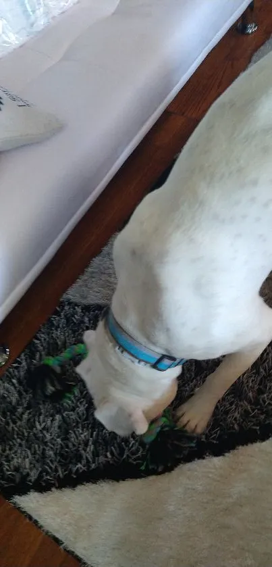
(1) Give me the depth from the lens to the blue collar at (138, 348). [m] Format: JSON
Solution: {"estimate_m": 1.22}
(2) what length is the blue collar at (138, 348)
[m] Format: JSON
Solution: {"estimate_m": 0.14}
